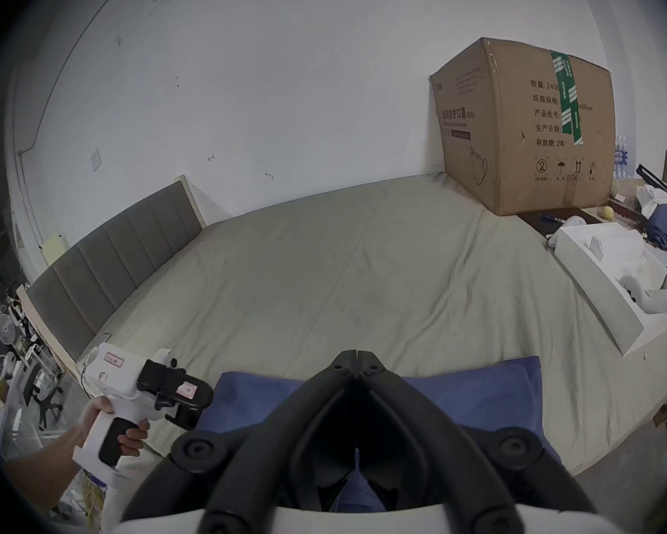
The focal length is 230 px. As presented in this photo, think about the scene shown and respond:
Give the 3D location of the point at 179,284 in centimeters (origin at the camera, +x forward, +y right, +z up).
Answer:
(70.9, -55.5, -6.8)

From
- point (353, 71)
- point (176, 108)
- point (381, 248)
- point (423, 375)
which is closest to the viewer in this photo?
point (423, 375)

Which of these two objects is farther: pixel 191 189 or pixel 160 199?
pixel 191 189

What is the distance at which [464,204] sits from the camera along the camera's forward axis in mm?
638

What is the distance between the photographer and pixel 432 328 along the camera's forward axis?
313mm

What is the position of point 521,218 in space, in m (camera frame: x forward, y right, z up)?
(0.482, 0.517, 0.130)

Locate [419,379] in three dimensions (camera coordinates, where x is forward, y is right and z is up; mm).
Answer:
(244, 101, -138)

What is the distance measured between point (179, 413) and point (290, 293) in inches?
12.79

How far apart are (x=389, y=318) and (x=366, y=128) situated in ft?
3.252

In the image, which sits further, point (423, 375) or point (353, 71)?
point (353, 71)

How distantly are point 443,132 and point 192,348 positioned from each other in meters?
1.225

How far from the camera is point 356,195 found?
38.13 inches

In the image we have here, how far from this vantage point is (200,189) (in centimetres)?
129.2

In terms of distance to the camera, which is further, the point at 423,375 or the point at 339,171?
the point at 339,171

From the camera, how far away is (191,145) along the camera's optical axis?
1.129 m

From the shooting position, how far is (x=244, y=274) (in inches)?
24.59

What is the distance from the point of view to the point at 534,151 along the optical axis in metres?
0.397

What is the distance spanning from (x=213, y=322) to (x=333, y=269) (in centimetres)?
30.5

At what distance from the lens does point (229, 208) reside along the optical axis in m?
1.344

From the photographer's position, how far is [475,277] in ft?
1.204

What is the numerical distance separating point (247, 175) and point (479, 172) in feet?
3.848

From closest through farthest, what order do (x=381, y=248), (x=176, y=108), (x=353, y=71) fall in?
(x=381, y=248) → (x=353, y=71) → (x=176, y=108)

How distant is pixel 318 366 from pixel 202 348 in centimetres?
26.5
